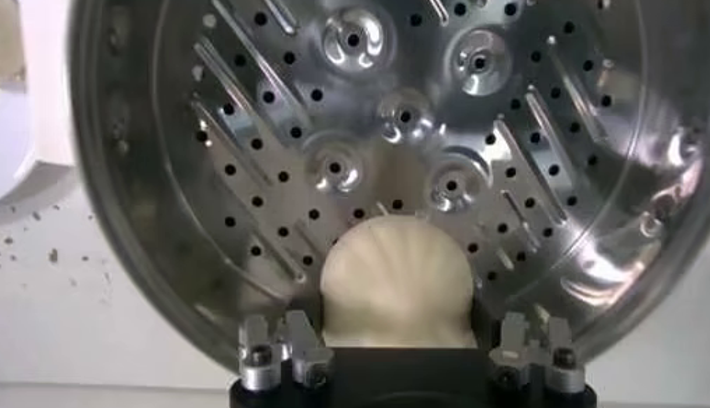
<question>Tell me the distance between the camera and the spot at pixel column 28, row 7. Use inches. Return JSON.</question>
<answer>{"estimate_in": 7.6}</answer>
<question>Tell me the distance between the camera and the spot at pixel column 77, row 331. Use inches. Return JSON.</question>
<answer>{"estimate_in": 19.0}</answer>
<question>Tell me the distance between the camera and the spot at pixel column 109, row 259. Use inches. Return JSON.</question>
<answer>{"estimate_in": 17.9}</answer>
